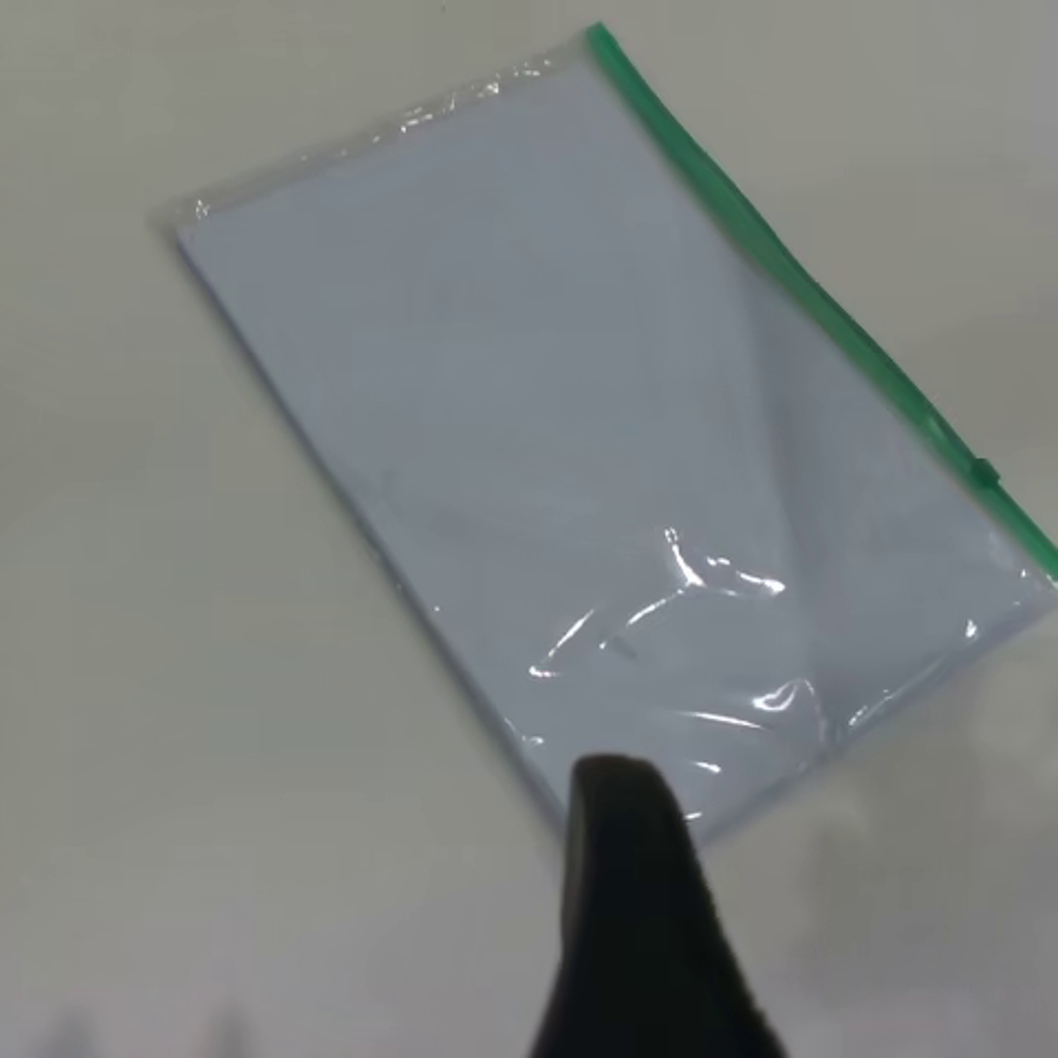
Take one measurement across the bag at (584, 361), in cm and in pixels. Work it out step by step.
Real size ≈ 31.0 cm
Edges: (413, 111), (847, 745)
Size in the image = √((847 - 413)² + (745 - 111)²) = 768 px
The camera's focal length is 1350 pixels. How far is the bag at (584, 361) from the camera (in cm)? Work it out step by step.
Depth = focal length × real size / size in the image = 1350 × 31.0 / 768 = 54.5 cm
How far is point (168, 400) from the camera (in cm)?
50.4
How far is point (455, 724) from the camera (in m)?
0.482
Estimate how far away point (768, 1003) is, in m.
0.466
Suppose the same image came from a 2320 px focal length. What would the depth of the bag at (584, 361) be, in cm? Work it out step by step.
Depth = focal length × real size / size in the image = 2320 × 31.0 / 768 = 93.6 cm
